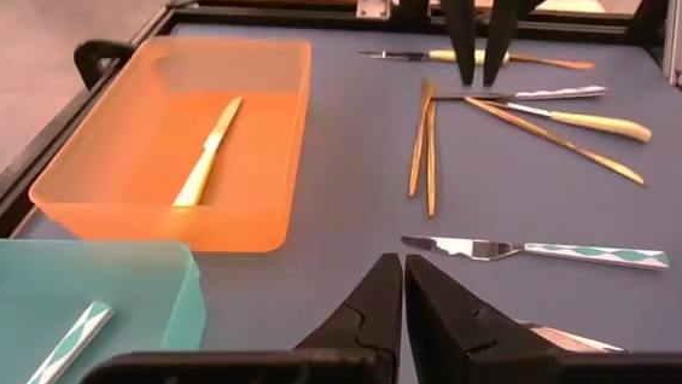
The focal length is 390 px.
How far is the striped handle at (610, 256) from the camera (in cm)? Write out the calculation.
True size ≈ 11.9 cm
Edge pixels: (526, 251), (668, 260)
Apparent size = √((668 - 526)² + (260 - 251)²) = 142 px
Distance = focal length · true size / apparent size = 390 · 11.9 / 142 = 32.7 cm
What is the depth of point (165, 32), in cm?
57.1
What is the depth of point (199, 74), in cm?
45.7
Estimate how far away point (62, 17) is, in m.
2.409
